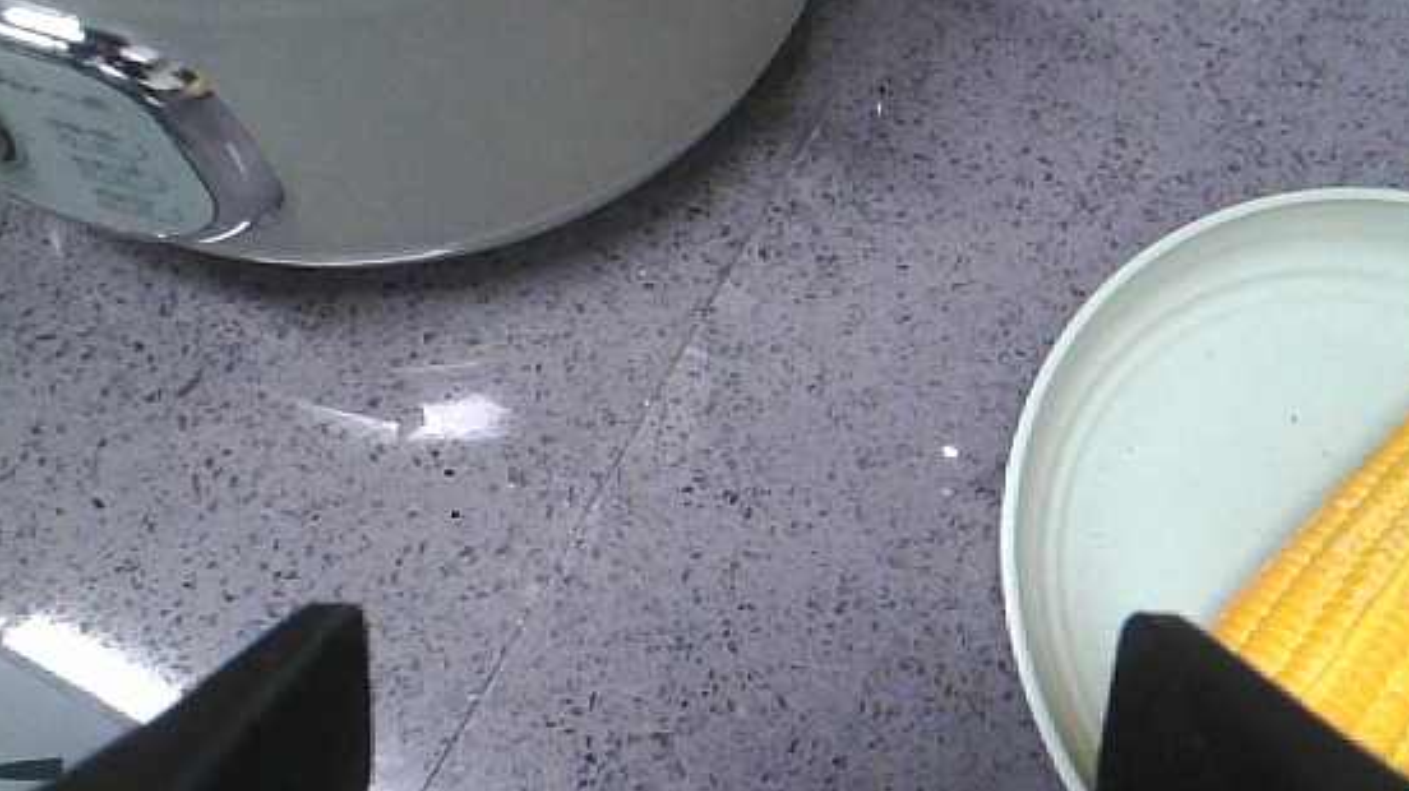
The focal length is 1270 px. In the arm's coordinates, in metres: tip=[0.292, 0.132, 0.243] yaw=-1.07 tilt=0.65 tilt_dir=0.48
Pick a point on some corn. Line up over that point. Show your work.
Corn: at (1405, 598)
Spot straight below the gripper: (713, 736)
Gap right in the picture ~ 0.144 m
Gap up in the picture ~ 0.030 m
Picture right, in the arm's axes = (cos(yaw), sin(yaw)) = (cos(-1.07), sin(-1.07)) = (0.480, -0.877)
Picture up, in the arm's axes = (-sin(yaw), cos(yaw)) = (0.877, 0.480)
Move = gap right * picture right + gap up * picture up = 0.144 * (0.480, -0.877) + 0.030 * (0.877, 0.480) = (0.095, -0.112) m
Target = tip + move = (0.292, 0.132) + (0.095, -0.112) = (0.387, 0.020) m
Length of the move = sqrt(0.095**2 + (-0.112)**2) = 0.147 m
Already lined up (within 0.02 m)? 0.147 >= 0.02, so no
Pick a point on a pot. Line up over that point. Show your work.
Pot: at (424, 54)
Spot straight below the gripper: (713, 736)
Gap right in the picture ~ -0.056 m
Gap up in the picture ~ 0.114 m
Picture right, in the arm's axes = (cos(yaw), sin(yaw)) = (cos(-1.07), sin(-1.07)) = (0.480, -0.877)
Picture up, in the arm's axes = (-sin(yaw), cos(yaw)) = (0.877, 0.480)
Move = gap right * picture right + gap up * picture up = -0.056 * (0.480, -0.877) + 0.114 * (0.877, 0.480) = (0.073, 0.104) m
Target = tip + move = (0.292, 0.132) + (0.073, 0.104) = (0.365, 0.236) m
Length of the move = sqrt(0.073**2 + 0.104**2) = 0.127 m
Already lined up (within 0.02 m)? 0.127 >= 0.02, so no
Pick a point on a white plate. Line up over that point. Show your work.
White plate: at (1246, 361)
Spot straight below the gripper: (713, 736)
Gap right in the picture ~ 0.133 m
Gap up in the picture ~ 0.095 m
Picture right, in the arm's axes = (cos(yaw), sin(yaw)) = (cos(-1.07), sin(-1.07)) = (0.480, -0.877)
Picture up, in the arm's axes = (-sin(yaw), cos(yaw)) = (0.877, 0.480)
Move = gap right * picture right + gap up * picture up = 0.133 * (0.480, -0.877) + 0.095 * (0.877, 0.480) = (0.147, -0.071) m
Target = tip + move = (0.292, 0.132) + (0.147, -0.071) = (0.439, 0.061) m
Length of the move = sqrt(0.147**2 + (-0.071)**2) = 0.163 m
Already lined up (within 0.02 m)? 0.163 >= 0.02, so no
